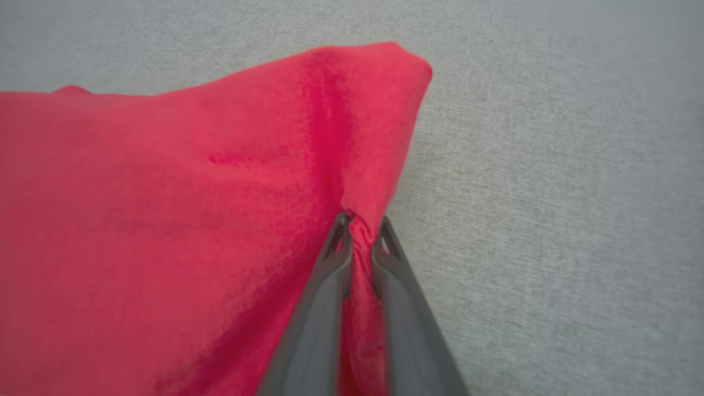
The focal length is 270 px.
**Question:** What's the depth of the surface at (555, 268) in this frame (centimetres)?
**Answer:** roughly 12 cm

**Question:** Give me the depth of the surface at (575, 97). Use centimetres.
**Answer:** roughly 17 cm

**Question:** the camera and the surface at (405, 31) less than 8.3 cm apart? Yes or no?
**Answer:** no

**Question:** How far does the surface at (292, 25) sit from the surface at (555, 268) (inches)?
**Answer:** roughly 9 in

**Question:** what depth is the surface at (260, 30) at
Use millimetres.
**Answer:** roughly 195 mm

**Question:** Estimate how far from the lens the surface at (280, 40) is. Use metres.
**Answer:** roughly 0.19 m

